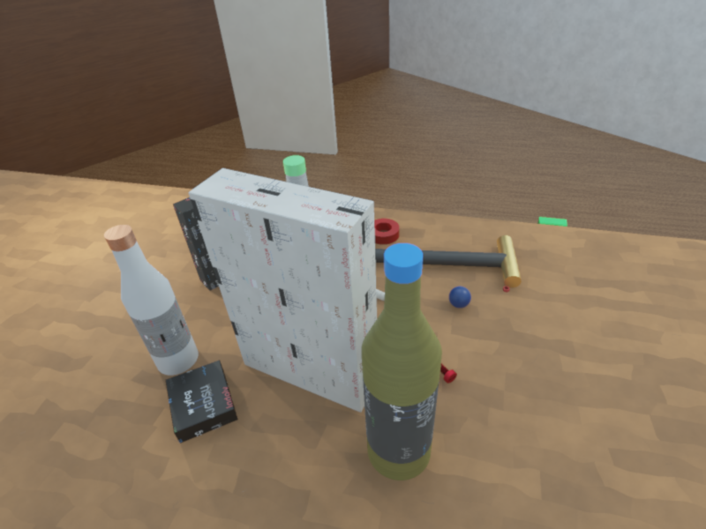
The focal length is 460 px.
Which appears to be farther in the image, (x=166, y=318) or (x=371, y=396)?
(x=166, y=318)

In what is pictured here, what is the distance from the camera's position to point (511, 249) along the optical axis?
2.595 ft

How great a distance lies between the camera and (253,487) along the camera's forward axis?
525 mm

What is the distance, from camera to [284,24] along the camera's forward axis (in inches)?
99.54

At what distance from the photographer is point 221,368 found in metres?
0.62

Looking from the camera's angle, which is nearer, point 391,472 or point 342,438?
point 391,472

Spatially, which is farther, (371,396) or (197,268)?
(197,268)

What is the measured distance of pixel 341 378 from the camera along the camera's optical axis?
56.1cm

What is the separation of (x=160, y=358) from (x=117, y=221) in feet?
1.54

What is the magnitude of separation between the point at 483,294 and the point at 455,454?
0.929 ft

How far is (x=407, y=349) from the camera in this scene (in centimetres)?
39.3

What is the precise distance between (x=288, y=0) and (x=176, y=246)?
6.818ft

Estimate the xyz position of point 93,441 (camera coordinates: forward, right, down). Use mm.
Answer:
(580, -329, 225)

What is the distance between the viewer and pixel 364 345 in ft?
1.40

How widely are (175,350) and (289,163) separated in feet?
0.99

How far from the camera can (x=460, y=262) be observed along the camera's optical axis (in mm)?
787

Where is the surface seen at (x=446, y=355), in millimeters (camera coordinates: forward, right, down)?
(654, 133, 131)
